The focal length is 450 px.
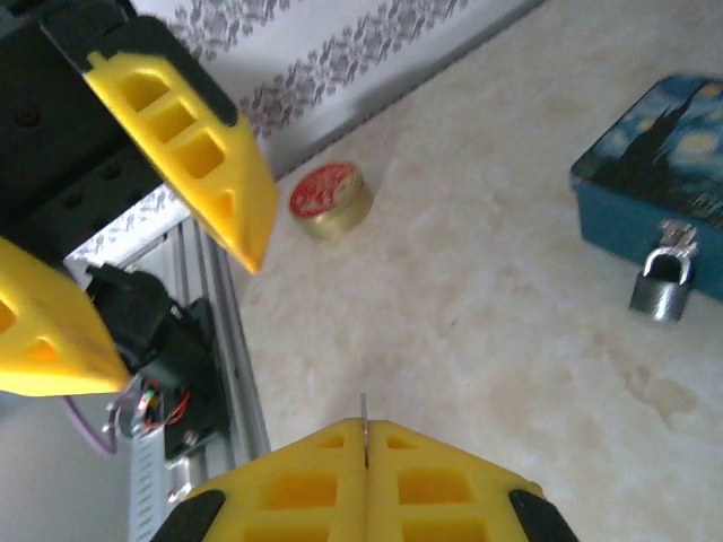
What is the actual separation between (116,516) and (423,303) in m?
0.359

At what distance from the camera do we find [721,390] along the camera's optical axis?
0.899ft

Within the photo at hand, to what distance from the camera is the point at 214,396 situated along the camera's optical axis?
0.444 m

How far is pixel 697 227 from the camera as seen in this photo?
26.8cm

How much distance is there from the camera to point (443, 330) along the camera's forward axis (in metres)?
0.388

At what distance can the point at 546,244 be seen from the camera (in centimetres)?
39.4

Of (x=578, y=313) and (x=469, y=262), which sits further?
(x=469, y=262)

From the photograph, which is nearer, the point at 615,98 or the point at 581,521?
the point at 581,521

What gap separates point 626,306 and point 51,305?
353mm

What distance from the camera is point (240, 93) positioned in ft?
2.090

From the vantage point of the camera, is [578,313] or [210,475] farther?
[210,475]

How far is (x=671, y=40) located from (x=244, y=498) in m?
0.617

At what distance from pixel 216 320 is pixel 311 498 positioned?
1.586 ft

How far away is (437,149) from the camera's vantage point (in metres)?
0.543

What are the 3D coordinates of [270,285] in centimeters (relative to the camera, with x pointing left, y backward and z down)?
(10.8, -52.7, 1.1)

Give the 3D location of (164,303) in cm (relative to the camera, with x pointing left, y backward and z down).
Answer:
(18.5, -41.6, 2.6)

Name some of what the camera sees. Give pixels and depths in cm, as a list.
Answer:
- red lid [329,201]: 50.6 cm
- silvery shackle [660,282]: 29.9 cm
- starry night sky [665,158]: 30.2 cm

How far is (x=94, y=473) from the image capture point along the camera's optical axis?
0.472 m
